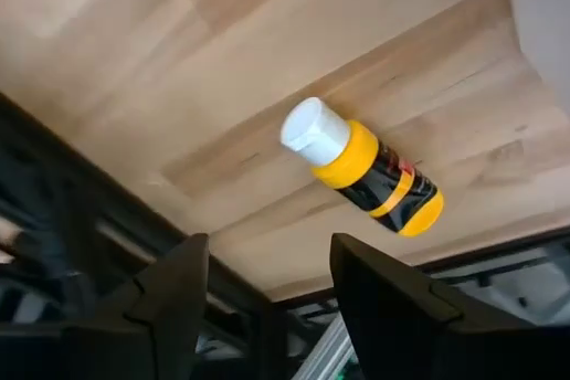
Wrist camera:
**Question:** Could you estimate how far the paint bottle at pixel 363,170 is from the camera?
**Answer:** The distance from the camera to the paint bottle at pixel 363,170 is 17.3 cm.

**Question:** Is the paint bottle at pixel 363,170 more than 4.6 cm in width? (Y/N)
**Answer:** N

